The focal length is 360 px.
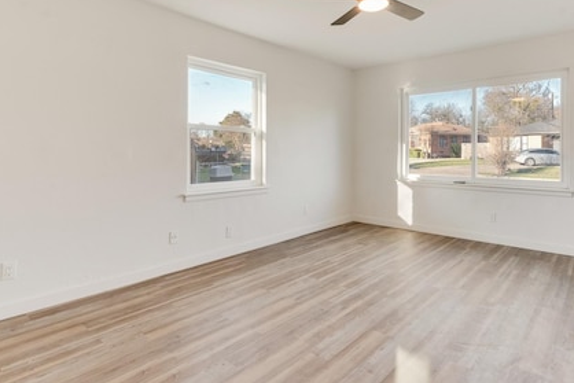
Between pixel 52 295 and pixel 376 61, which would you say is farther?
pixel 376 61

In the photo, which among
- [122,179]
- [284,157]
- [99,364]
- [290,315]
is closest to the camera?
[99,364]

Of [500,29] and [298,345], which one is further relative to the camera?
[500,29]

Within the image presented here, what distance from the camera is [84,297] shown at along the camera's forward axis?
10.6ft

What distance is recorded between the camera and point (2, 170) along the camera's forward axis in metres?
2.80

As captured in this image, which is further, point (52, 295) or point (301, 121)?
point (301, 121)

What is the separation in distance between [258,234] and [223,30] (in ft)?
8.03

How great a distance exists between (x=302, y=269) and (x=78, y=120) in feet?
7.93

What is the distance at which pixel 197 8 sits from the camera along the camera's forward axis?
343cm

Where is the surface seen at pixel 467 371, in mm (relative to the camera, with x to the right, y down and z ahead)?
(1013, 984, 2034)

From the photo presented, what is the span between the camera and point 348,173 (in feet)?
19.5

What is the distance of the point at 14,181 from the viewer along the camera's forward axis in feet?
9.35

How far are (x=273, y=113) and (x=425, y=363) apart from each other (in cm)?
338

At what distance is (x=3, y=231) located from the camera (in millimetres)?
2847

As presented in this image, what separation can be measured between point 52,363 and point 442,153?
15.4 ft

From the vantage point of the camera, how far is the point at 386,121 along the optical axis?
5.52 m

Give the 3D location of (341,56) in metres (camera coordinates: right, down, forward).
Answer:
(0.81, -1.98, 5.02)

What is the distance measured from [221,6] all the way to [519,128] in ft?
12.4

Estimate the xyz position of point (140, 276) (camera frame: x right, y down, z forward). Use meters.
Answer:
(-1.31, 0.75, 3.57)

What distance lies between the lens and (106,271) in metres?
3.37

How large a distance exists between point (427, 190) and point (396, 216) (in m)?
0.68

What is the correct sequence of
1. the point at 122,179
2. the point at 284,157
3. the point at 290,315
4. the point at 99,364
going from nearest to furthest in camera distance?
1. the point at 99,364
2. the point at 290,315
3. the point at 122,179
4. the point at 284,157

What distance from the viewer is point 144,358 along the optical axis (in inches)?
91.4
